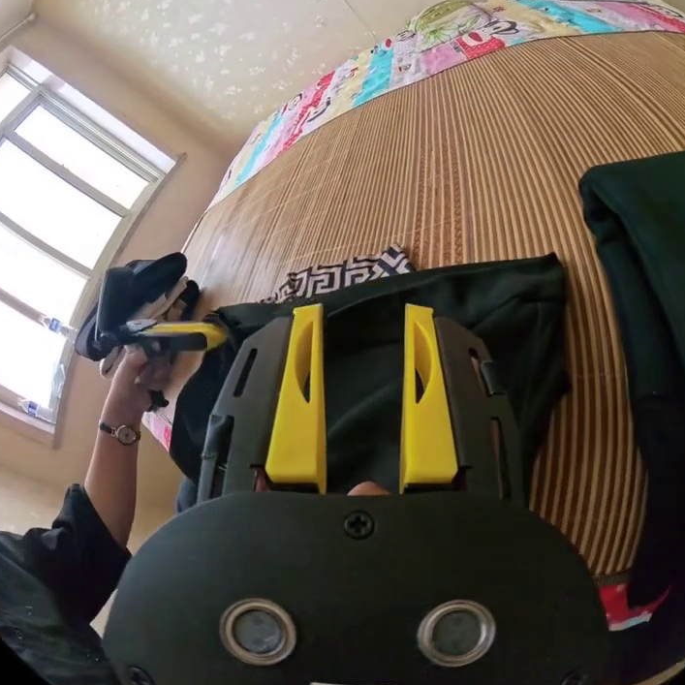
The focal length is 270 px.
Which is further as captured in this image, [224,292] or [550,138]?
[224,292]

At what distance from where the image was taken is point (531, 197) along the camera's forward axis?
0.821 ft

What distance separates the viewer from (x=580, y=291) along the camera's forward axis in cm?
19.2

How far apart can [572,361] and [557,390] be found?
31mm

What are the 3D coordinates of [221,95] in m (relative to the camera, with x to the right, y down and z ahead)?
(-0.951, -1.801, 1.380)

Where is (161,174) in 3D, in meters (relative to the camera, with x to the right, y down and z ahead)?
(-1.568, -1.362, 1.730)

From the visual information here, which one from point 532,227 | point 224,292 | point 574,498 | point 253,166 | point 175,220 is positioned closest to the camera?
point 574,498

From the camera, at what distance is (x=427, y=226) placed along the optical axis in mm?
346

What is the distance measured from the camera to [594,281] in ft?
0.605

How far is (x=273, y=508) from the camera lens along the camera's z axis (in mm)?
51

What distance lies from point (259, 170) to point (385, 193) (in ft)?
2.986

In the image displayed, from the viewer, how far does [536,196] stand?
0.803 feet

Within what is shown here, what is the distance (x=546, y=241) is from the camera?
22.6 centimetres

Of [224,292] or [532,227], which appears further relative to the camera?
[224,292]

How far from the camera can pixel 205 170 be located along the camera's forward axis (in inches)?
73.85

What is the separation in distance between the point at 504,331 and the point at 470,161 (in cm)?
30.1

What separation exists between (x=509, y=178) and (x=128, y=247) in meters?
2.245

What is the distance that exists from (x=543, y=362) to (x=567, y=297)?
76 millimetres

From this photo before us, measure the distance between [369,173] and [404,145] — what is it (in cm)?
9.8

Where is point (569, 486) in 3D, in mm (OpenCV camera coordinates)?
(177, 121, 153)

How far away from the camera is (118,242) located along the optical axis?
1.527m

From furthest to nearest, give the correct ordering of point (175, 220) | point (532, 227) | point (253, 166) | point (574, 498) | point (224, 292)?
1. point (175, 220)
2. point (253, 166)
3. point (224, 292)
4. point (532, 227)
5. point (574, 498)

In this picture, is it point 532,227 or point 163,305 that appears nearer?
point 532,227
